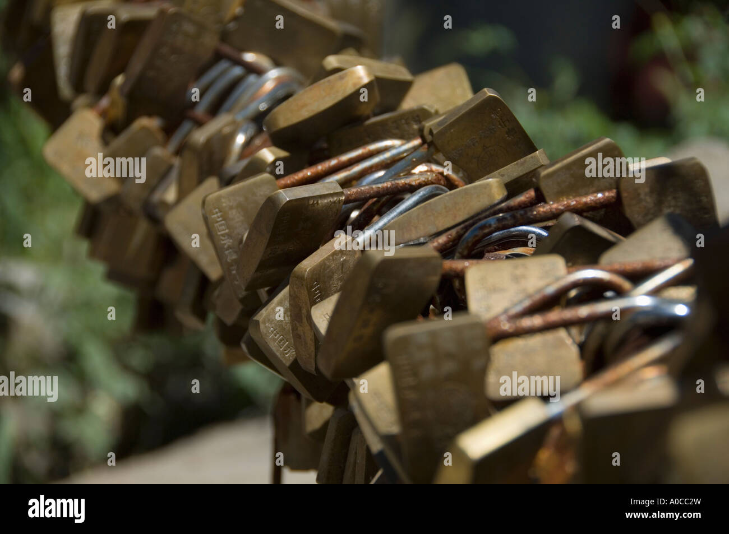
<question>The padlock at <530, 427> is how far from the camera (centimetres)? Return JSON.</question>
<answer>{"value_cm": 27.8}</answer>
